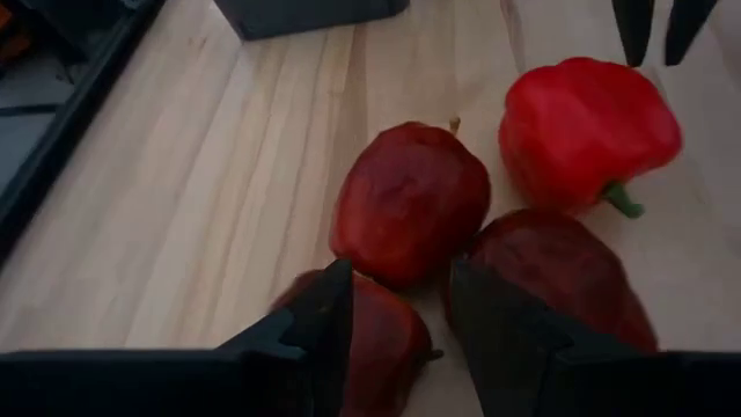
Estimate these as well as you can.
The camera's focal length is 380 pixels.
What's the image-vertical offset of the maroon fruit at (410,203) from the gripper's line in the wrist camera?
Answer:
0.2 cm up
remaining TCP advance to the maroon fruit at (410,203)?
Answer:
approx. 6.0 cm
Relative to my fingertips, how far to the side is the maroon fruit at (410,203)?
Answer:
0.6 cm to the right
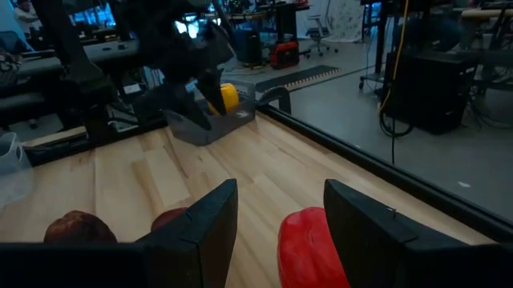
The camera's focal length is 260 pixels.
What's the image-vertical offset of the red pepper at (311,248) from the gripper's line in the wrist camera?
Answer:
10.5 cm down
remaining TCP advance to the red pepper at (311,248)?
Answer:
approx. 8.3 cm
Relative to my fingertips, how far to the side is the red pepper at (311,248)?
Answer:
3.4 cm to the right
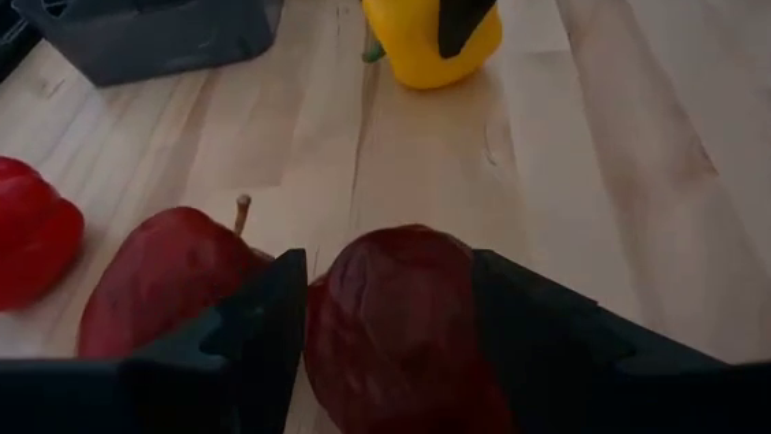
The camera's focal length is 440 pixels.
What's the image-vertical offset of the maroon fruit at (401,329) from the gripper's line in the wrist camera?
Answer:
2.6 cm down
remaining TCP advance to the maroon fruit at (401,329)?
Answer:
approx. 1.3 cm
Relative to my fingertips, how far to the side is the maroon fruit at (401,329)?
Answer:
0.4 cm to the right
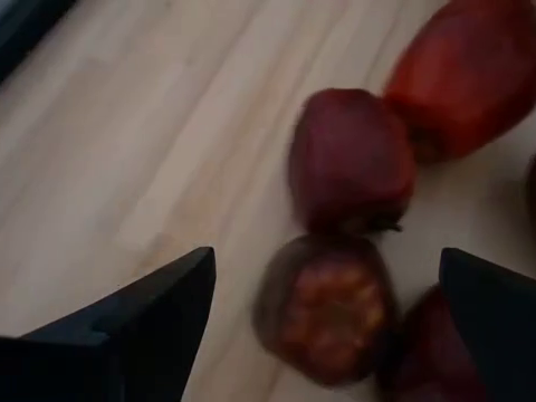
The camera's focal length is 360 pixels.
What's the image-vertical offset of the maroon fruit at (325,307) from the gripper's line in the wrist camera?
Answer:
2.3 cm down
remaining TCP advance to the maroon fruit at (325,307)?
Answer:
approx. 1.2 cm
